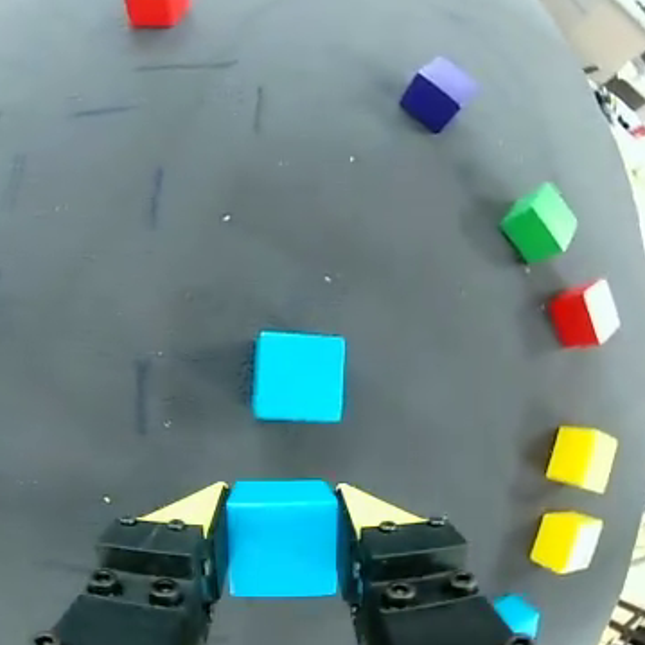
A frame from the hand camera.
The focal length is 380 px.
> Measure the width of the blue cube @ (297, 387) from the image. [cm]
3.1cm.
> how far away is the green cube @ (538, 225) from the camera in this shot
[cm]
15.7cm.
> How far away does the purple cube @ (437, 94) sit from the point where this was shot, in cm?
15.6cm.
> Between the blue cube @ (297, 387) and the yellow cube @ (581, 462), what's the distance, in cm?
16.4cm.
